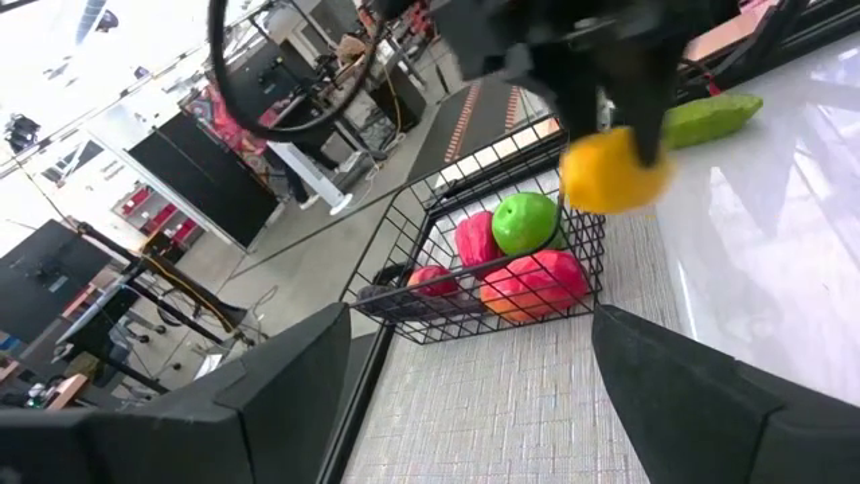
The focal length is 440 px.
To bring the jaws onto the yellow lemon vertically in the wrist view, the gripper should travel 0.006 m up.
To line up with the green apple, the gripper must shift right.
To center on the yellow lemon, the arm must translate right.
